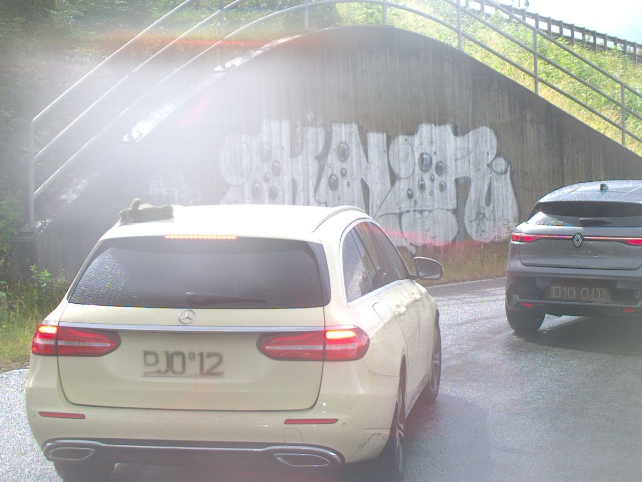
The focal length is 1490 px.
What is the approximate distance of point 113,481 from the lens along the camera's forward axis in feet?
22.4

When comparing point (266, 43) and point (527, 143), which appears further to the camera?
point (527, 143)

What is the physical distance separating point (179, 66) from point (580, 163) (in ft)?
26.4

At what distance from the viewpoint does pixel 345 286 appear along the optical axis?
705cm

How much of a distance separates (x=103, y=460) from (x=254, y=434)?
0.72 meters

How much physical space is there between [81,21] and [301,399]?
1509cm

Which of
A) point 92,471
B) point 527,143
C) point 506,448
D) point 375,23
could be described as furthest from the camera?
point 527,143

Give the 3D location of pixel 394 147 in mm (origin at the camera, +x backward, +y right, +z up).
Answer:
(-22647, 1126, 1407)

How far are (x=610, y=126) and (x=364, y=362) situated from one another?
2503 cm

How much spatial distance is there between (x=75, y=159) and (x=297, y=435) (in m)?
12.5

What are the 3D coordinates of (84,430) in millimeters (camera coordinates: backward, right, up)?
(-6852, -1089, -865)

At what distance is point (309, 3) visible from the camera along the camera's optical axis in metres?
22.4

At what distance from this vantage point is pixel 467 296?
60.7 feet

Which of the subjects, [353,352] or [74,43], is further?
[74,43]

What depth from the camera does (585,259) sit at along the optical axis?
14021 millimetres

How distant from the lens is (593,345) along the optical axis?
1406 cm

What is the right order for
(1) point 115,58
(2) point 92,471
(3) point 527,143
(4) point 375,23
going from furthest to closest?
(3) point 527,143
(4) point 375,23
(1) point 115,58
(2) point 92,471

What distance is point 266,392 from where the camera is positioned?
6.78m

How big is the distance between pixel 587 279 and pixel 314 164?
796 cm

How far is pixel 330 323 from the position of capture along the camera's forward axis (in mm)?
6834

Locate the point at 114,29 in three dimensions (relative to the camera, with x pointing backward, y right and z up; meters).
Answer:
(-21.78, -3.03, 3.07)

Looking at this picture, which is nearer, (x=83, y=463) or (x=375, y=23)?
(x=83, y=463)

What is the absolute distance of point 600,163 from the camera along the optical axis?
2588 cm
